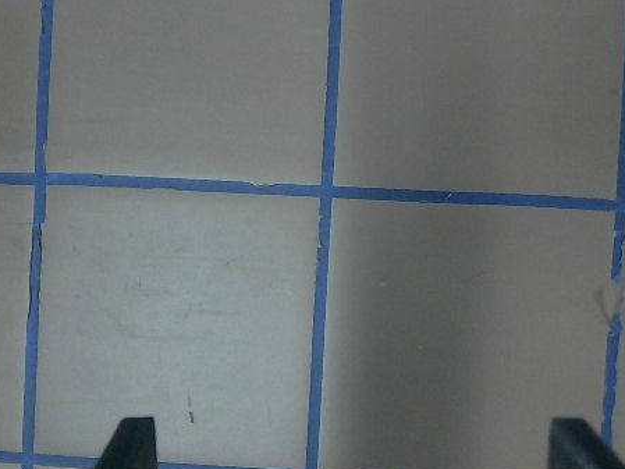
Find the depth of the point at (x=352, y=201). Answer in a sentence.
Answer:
From the viewpoint of this photo, the point at (x=352, y=201) is 52.6 cm away.
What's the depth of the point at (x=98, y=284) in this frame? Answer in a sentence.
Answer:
The point at (x=98, y=284) lies at roughly 54.0 cm from the camera.
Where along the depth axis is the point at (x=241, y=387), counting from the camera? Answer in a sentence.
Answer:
The point at (x=241, y=387) appears at a camera distance of 54.6 cm.
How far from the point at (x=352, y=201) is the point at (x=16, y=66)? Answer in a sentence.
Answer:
Between the point at (x=16, y=66) and the point at (x=352, y=201), the distance is 29.6 cm.
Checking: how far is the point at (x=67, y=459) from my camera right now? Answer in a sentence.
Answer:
The image puts the point at (x=67, y=459) at a depth of 55.5 cm.
